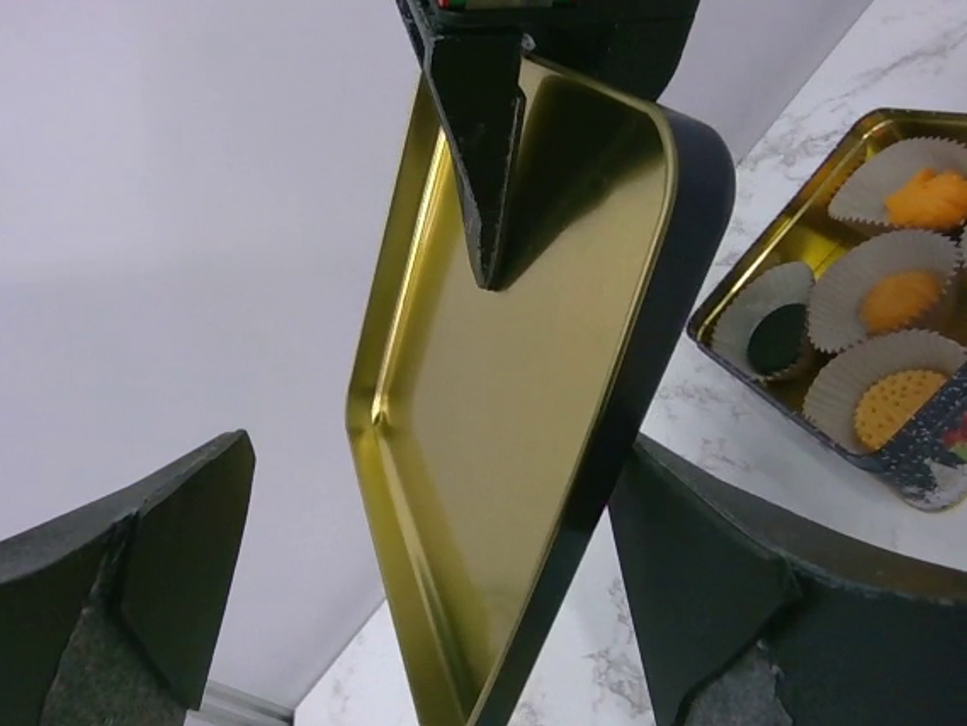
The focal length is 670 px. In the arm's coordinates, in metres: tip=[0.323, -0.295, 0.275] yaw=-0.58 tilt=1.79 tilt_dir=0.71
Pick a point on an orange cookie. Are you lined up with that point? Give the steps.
Orange cookie: pixel (896, 397)
Going straight down, the gripper lands at: (546, 519)
Error right in the image ≈ 0.073 m
Error up in the image ≈ 0.152 m
Image right, in the arm's axes = (cos(yaw), sin(yaw)) = (cos(-0.58), sin(-0.58)) = (0.836, -0.548)
Image up, in the arm's axes = (-sin(yaw), cos(yaw)) = (0.548, 0.836)
Move = error right × image right + error up × image up = 0.073 × (0.836, -0.548) + 0.152 × (0.548, 0.836) = (0.144, 0.087) m
New position = tip + move = (0.323, -0.295) + (0.144, 0.087) = (0.467, -0.208) m
Distance to move = √(0.144² + 0.087²) = 0.168 m
Lined up (within 0.02 m)? 0.168 ≥ 0.02, so no
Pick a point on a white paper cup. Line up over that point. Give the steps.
White paper cup: pixel (780, 286)
Going straight down, the gripper lands at: (546, 519)
Error right in the image ≈ 0.075 m
Error up in the image ≈ 0.267 m
Image right, in the arm's axes = (cos(yaw), sin(yaw)) = (cos(-0.58), sin(-0.58)) = (0.836, -0.548)
Image up, in the arm's axes = (-sin(yaw), cos(yaw)) = (0.548, 0.836)
Move = error right × image right + error up × image up = 0.075 × (0.836, -0.548) + 0.267 × (0.548, 0.836) = (0.209, 0.182) m
New position = tip + move = (0.323, -0.295) + (0.209, 0.182) = (0.532, -0.113) m
Distance to move = √(0.209² + 0.182²) = 0.277 m
Lined up already (within 0.02 m)? 0.277 ≥ 0.02, so no
